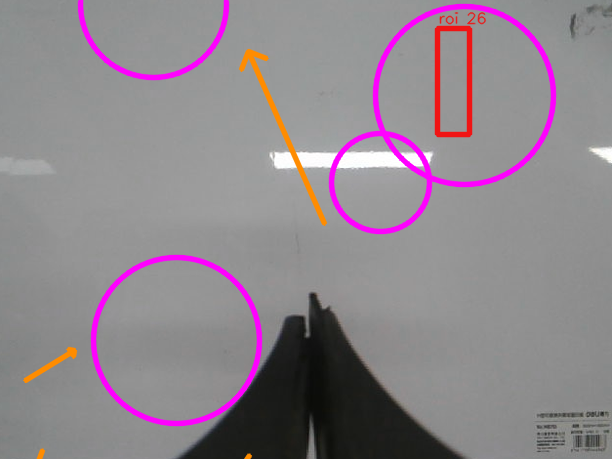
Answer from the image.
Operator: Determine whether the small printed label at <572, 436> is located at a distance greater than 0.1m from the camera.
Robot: yes
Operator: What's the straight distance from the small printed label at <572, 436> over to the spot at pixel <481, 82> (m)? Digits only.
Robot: 0.23
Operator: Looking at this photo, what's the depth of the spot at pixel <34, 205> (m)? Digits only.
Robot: 0.31
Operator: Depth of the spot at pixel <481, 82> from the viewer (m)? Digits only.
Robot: 0.30
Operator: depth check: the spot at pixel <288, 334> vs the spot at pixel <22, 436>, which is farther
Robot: spot at pixel <22, 436>
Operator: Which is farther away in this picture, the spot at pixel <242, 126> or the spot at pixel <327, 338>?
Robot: spot at pixel <242, 126>
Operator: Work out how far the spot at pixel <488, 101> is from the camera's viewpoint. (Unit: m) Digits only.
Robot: 0.30
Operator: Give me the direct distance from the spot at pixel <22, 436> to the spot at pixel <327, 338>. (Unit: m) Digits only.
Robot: 0.32
